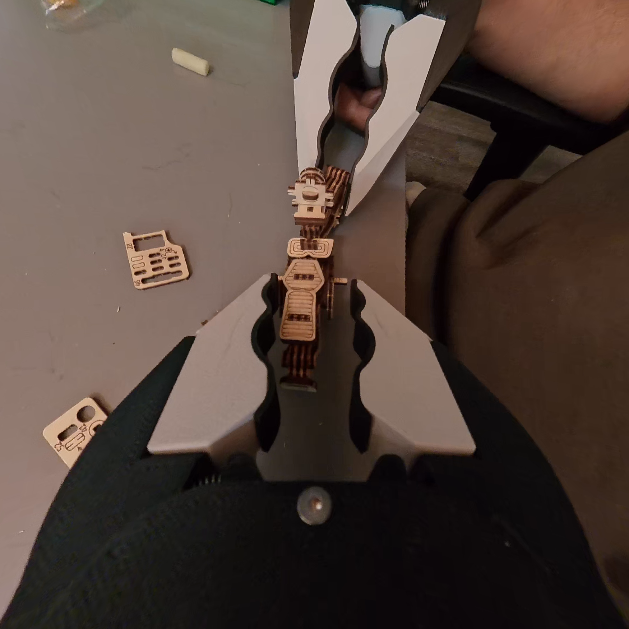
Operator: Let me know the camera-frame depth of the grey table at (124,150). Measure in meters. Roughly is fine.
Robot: 0.19 meters
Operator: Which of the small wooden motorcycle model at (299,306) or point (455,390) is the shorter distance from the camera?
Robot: point (455,390)
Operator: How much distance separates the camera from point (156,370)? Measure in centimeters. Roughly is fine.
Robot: 8 centimeters
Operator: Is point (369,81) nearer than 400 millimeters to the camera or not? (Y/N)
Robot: Y
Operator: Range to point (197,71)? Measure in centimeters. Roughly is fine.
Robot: 22 centimeters
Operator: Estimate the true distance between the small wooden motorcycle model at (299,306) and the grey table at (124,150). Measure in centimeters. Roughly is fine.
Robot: 17 centimeters
